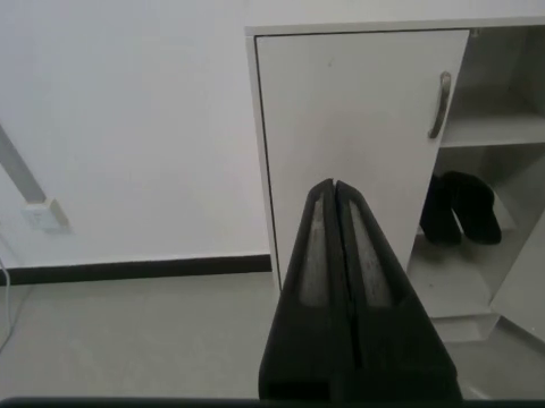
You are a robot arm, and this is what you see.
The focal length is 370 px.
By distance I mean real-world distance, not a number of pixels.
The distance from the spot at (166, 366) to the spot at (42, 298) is 19.3 inches.
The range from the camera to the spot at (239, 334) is 42.7 inches.
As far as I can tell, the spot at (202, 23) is 29.5 inches from the camera.
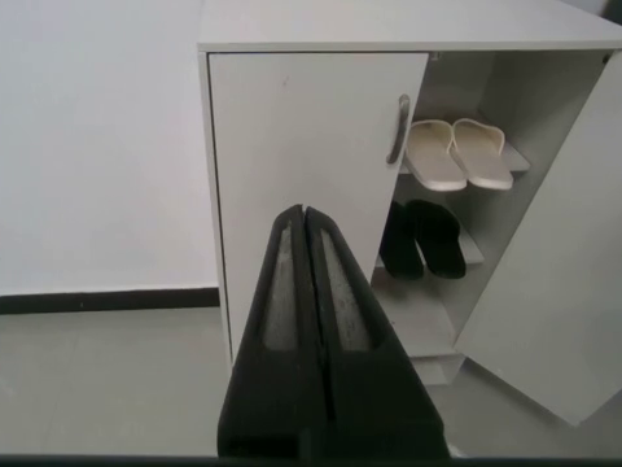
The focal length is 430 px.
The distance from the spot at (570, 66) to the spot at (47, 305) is 51.6 inches.
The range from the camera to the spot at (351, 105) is 22.3 inches.
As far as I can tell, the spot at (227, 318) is 31.7 inches from the camera.
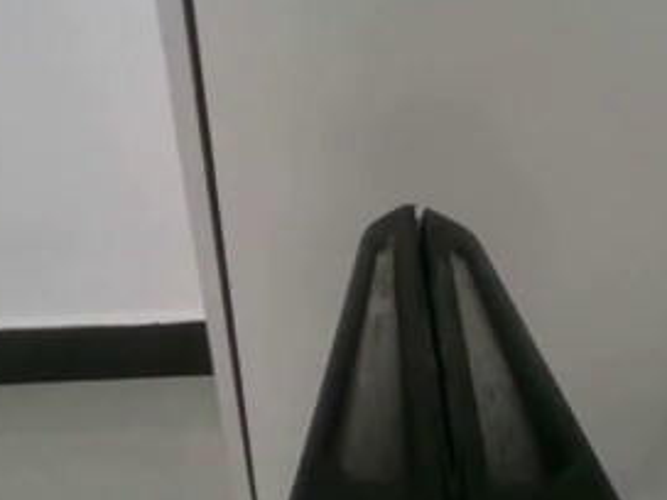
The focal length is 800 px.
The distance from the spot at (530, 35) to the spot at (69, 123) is 18.5 inches.
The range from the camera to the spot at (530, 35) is 12.7 inches.
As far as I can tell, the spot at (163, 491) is 30.7 inches from the camera.
